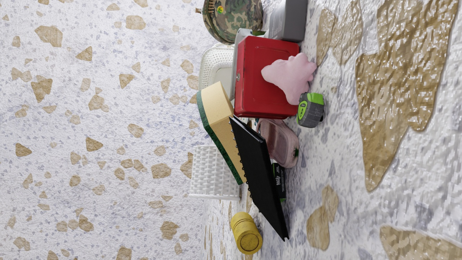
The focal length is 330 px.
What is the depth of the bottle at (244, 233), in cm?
94.3
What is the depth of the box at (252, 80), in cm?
68.9
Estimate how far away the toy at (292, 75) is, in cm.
61.1
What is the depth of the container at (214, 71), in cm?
131.1
